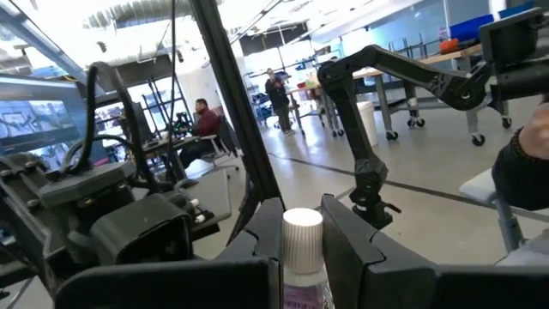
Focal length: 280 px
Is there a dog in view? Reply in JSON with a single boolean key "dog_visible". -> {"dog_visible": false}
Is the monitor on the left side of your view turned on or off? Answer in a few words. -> Turned on
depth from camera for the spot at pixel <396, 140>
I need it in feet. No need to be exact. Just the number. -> 12
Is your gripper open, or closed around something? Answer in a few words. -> Closed around something
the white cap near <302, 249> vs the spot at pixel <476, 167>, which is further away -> spot at pixel <476, 167>
